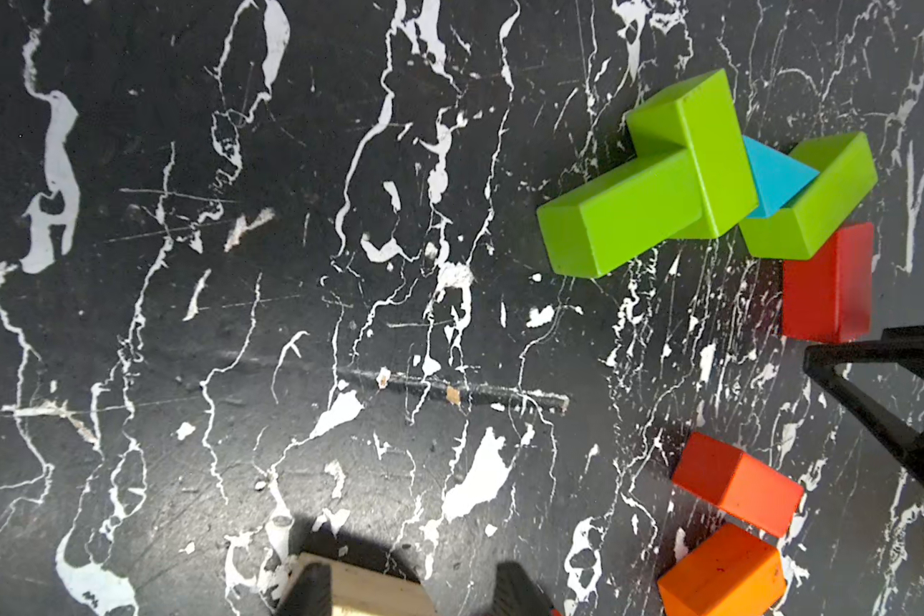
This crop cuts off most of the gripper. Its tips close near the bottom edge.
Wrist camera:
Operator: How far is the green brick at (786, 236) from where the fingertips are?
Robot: 25 cm
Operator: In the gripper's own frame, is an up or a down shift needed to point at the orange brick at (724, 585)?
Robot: down
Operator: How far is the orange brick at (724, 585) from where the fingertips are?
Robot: 24 cm
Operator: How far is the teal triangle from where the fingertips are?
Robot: 24 cm
